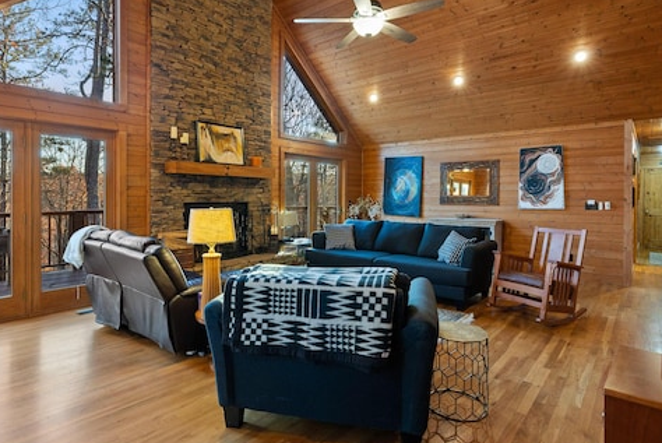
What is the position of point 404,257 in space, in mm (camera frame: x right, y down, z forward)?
(944, 463, 5388)

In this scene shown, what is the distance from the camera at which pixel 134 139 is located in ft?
16.4

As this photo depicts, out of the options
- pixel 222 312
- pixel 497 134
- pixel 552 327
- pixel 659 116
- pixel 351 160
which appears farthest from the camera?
pixel 351 160

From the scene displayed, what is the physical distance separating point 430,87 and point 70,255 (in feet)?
18.7

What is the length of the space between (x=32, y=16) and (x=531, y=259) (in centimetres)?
605

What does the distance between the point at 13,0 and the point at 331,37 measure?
4.31 meters

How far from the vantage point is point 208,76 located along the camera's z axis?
5801mm

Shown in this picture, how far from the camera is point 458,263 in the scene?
15.9 feet

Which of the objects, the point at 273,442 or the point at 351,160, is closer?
the point at 273,442

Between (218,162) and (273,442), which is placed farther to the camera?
(218,162)

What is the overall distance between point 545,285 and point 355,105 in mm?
5030

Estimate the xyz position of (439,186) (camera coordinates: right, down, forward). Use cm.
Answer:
(208, -69, 799)

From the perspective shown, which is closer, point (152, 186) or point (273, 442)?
point (273, 442)

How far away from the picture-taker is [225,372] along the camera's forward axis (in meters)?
2.22

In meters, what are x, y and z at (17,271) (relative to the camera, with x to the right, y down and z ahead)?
(-3.23, 0.51, 4.11)

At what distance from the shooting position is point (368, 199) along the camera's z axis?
876 cm

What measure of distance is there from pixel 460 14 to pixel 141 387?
5.64m

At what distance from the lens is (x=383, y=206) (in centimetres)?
872

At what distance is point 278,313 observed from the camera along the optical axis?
2.03m

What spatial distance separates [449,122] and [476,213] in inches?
67.8

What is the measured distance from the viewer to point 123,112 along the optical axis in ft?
15.9

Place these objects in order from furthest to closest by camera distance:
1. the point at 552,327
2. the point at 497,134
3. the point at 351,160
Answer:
the point at 351,160 → the point at 497,134 → the point at 552,327

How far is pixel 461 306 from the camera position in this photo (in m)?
4.76
